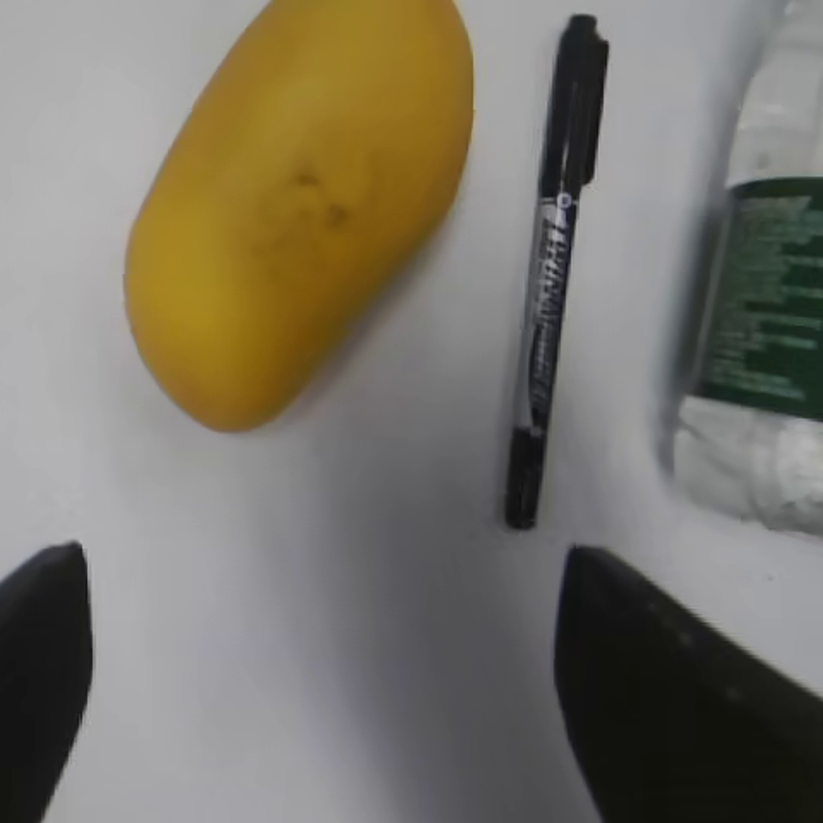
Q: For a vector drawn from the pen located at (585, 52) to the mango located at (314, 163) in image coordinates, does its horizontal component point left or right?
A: left
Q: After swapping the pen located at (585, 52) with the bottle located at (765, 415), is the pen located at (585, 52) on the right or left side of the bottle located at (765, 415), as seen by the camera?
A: right
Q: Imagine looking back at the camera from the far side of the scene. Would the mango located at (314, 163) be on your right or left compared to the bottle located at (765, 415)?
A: right
